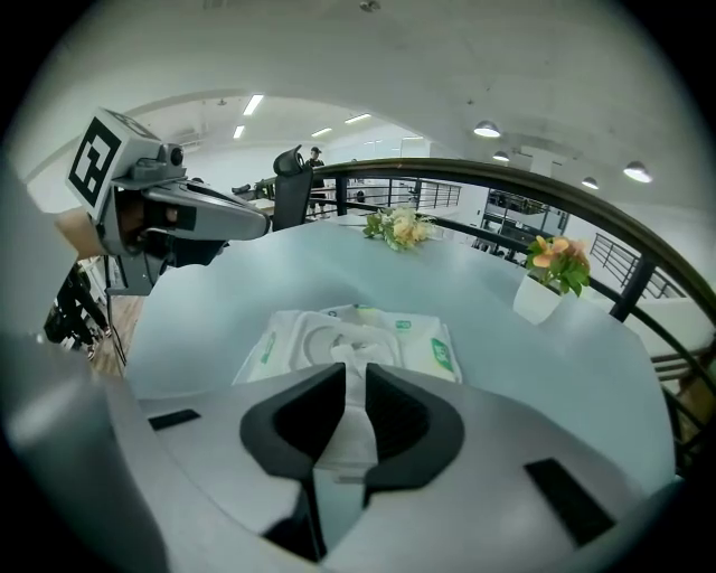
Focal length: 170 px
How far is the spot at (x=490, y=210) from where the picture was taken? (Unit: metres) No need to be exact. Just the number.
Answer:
4.95
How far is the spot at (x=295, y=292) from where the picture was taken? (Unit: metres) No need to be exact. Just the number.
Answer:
0.26
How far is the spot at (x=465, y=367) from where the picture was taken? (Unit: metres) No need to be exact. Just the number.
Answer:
0.15
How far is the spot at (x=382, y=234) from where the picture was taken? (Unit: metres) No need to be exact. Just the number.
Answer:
0.49
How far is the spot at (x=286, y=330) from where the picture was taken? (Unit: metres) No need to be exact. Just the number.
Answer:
0.14
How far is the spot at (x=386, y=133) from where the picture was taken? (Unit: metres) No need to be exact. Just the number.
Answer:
3.92
